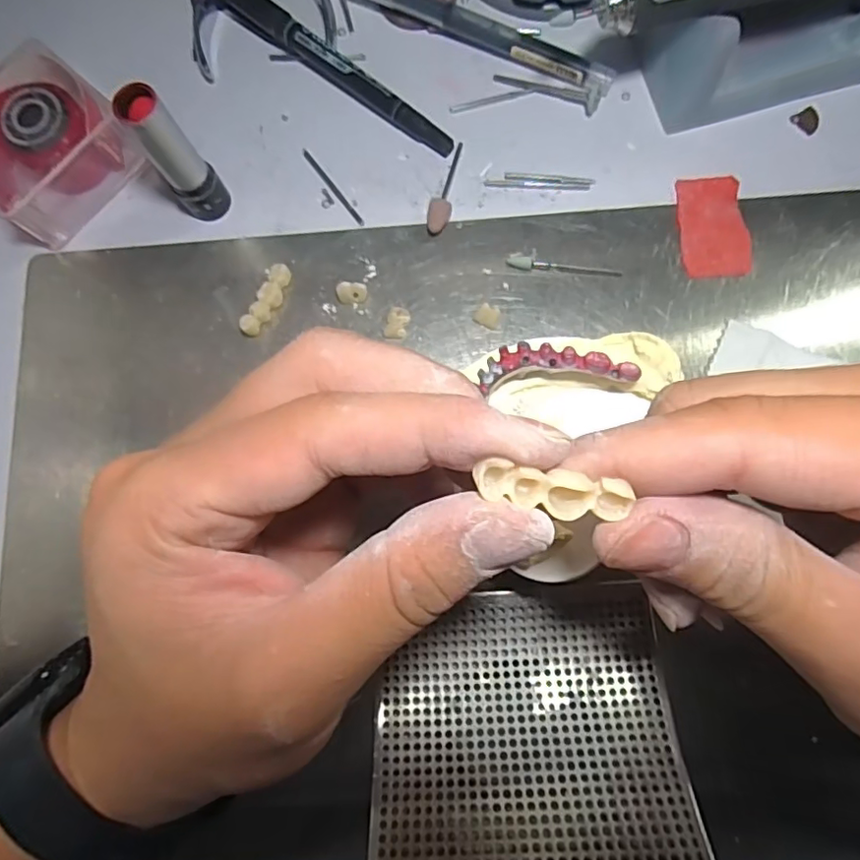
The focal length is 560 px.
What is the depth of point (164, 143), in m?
0.211
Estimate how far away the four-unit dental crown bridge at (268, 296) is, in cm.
23.3
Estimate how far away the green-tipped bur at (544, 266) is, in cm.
23.0
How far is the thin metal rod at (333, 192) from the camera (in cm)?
24.5
